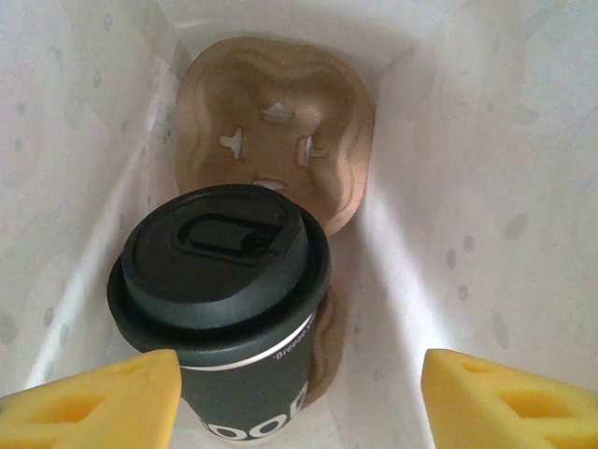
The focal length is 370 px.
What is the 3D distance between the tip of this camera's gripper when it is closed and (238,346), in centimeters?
3.7

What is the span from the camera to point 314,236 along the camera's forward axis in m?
0.153

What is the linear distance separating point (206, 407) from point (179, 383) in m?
0.070

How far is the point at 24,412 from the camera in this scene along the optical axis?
6.3 cm

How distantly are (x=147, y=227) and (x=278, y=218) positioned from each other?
53 mm

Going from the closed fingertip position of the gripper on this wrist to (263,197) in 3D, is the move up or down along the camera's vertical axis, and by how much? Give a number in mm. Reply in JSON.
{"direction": "up", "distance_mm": 48}

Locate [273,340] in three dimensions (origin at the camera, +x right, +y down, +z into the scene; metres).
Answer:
(-0.009, 0.039, 0.130)

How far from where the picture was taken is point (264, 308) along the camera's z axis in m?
0.129

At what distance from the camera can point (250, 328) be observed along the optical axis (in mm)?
127

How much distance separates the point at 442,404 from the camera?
8.2 centimetres

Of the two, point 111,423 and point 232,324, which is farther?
point 232,324

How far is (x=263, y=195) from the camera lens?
6.21 inches

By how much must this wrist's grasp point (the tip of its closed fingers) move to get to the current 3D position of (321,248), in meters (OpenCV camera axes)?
(0.009, -0.027, 0.056)

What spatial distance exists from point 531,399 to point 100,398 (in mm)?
83

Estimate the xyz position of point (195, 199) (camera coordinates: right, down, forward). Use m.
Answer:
(-0.044, -0.012, 0.158)

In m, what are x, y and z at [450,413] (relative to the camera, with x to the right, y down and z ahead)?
(0.032, 0.040, 0.078)

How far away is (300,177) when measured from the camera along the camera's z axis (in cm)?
23.6

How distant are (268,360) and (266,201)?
0.207ft

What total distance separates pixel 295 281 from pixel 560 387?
0.281 ft

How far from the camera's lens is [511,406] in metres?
0.071

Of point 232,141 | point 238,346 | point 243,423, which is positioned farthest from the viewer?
point 232,141

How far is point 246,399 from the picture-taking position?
151mm

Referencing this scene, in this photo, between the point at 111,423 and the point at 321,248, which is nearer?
the point at 111,423

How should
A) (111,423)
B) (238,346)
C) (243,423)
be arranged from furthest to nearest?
1. (243,423)
2. (238,346)
3. (111,423)

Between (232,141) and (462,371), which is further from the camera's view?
(232,141)

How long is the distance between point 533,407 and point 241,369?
9.2 centimetres

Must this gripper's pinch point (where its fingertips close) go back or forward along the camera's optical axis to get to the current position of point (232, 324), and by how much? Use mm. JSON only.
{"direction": "forward", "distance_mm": 31}
